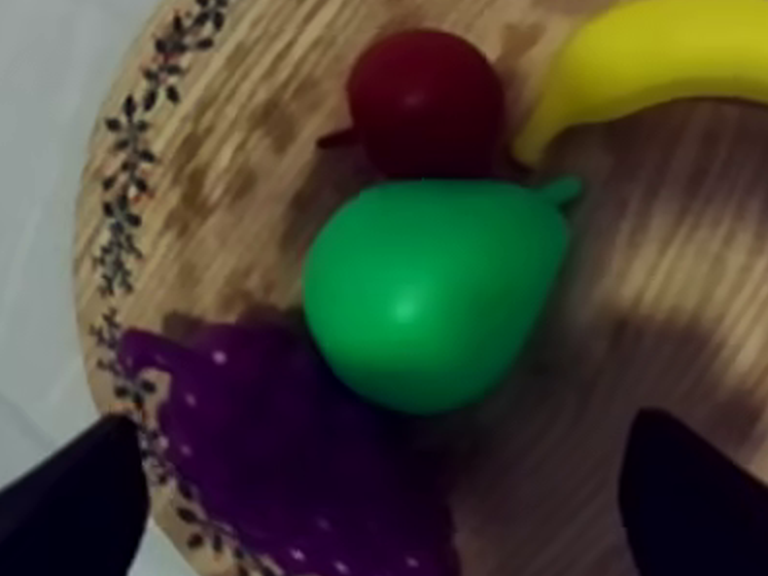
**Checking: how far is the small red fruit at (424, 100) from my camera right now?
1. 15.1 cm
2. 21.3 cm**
2

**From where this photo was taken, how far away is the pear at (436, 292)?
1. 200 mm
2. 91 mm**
1

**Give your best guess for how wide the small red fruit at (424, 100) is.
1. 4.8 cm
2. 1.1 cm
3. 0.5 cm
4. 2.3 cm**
1

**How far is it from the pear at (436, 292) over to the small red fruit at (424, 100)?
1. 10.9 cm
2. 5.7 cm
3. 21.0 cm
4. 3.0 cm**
2

